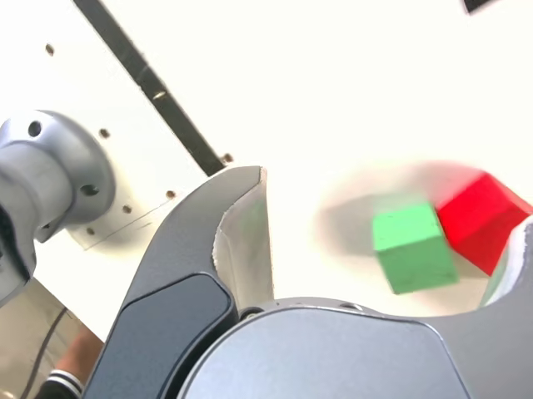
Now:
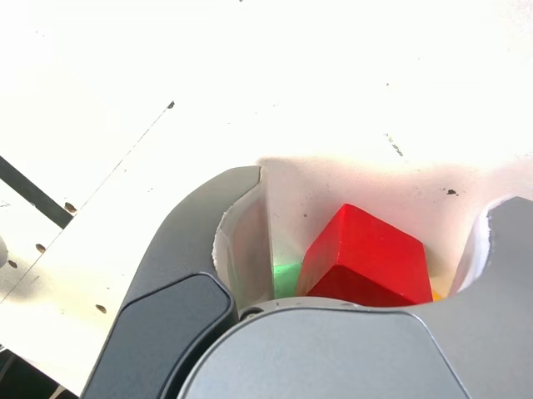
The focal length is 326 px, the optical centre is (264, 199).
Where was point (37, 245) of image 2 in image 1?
[167, 192]
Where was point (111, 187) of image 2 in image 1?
[282, 143]
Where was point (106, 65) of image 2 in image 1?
[332, 44]
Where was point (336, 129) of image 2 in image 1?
[500, 115]
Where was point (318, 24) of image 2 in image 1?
[518, 41]
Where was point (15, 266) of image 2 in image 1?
[128, 211]
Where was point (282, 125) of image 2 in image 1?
[460, 108]
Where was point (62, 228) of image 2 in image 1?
[207, 176]
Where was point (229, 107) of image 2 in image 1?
[423, 90]
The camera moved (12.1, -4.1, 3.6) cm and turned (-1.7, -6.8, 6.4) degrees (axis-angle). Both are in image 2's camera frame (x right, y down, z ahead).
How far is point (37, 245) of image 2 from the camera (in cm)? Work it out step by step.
Same point in image 1: (167, 192)
Lens distortion: small
Corrected for the turn = (167, 192) rotated by (1.7, 6.8, -6.4) degrees = (207, 191)
Parallax in x = 207 - 37 = 170 px
Pixels from centre = 207 - 264 = -57 px
Depth = (focal length × move right - pixels from centre × move ahead) / parallax = (326 × 12.1 - (-57) × 3.6) / 170 = (3944.6 - (-205.2)) / 170 = 4149.8 / 170 = 24.4 cm
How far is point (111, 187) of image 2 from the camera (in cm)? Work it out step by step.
Same point in image 1: (282, 143)
Lens distortion: small
Corrected for the turn = (282, 143) rotated by (1.7, 6.8, -6.4) degrees = (314, 128)
Parallax in x = 314 - 111 = 203 px
Pixels from centre = 314 - 264 = 50 px
Depth = (focal length × move right - pixels from centre × move ahead) / parallax = (326 × 12.1 - 50 × 3.6) / 203 = (3944.6 - 180) / 203 = 3764.6 / 203 = 18.5 cm
